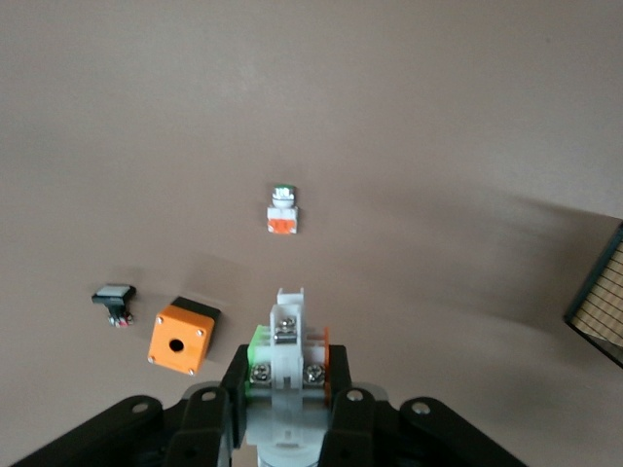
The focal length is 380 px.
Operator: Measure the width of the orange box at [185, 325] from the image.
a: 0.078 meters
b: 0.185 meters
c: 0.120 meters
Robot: a
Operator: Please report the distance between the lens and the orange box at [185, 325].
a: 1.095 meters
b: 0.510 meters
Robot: b
